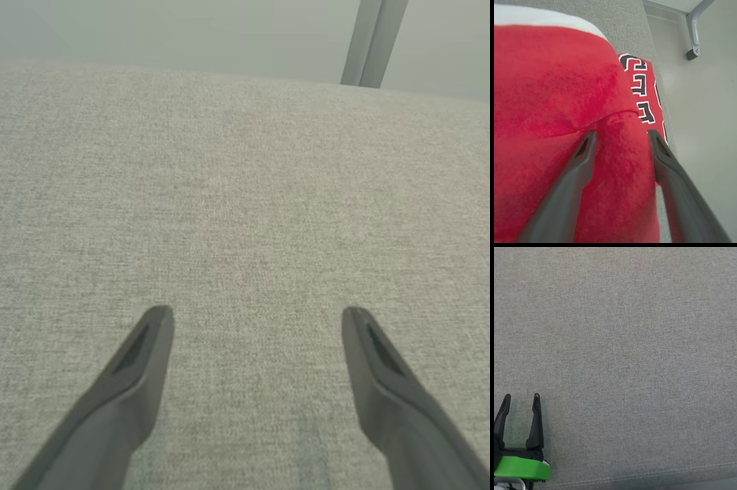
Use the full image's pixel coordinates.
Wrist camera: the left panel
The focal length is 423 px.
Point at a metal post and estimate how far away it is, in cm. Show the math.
Location: (375, 39)
Edge pixels: (351, 36), (393, 46)
Span in pixels = sqrt((393 - 351)^2 + (46 - 36)^2) = 43 px
Physical span ≈ 6.6 cm
Depth = focal length * physical span / span in pixels = 423 * 6.6 / 43 = 64.9 cm
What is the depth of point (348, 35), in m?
0.610
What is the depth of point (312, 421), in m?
0.130
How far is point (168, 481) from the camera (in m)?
0.114
